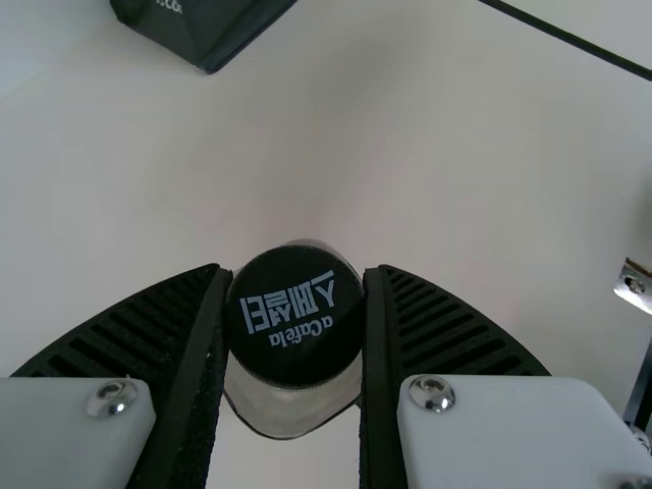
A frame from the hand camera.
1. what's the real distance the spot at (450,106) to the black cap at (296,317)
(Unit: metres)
0.359
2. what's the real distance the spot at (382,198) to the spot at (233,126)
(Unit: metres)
0.157
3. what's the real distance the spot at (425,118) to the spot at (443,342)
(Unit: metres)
0.346
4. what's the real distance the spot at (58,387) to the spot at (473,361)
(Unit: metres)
0.079
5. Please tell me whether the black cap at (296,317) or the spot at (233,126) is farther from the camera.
spot at (233,126)
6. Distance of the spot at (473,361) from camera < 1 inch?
No.
